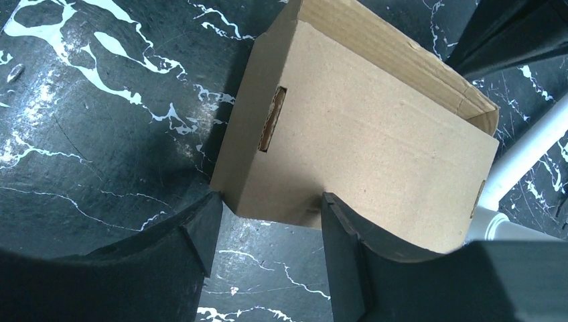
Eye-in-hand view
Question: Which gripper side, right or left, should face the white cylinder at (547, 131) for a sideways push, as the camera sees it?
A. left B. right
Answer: B.

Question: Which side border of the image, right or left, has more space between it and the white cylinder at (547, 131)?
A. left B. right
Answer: A.

